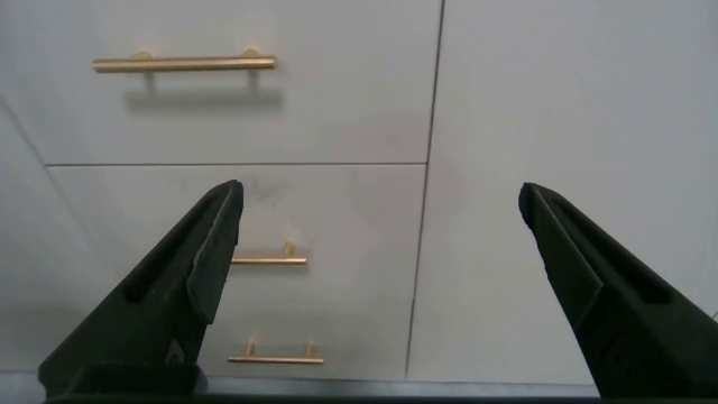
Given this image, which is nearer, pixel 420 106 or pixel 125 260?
pixel 420 106

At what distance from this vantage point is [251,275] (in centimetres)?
48.8

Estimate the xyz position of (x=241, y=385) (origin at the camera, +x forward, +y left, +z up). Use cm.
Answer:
(73.5, 23.1, -37.6)

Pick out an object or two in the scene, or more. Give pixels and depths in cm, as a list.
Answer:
- drawer fronts (237, 124): 34.4 cm

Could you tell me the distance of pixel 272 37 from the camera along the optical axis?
0.964ft

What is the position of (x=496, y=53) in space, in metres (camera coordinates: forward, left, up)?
(0.300, -0.116, 0.121)

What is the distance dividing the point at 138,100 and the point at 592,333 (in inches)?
14.62

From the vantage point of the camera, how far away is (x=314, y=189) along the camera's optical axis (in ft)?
1.286

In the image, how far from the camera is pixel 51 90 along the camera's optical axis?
1.067 ft

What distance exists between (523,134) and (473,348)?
41.8 centimetres

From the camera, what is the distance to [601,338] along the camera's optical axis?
0.085m

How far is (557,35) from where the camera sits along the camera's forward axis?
29.1 cm

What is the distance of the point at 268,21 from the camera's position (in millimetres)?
286

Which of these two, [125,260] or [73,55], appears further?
[125,260]

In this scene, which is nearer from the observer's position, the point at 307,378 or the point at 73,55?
the point at 73,55

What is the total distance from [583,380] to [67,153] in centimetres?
89.6

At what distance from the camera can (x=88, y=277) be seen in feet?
1.653

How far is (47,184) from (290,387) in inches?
21.94
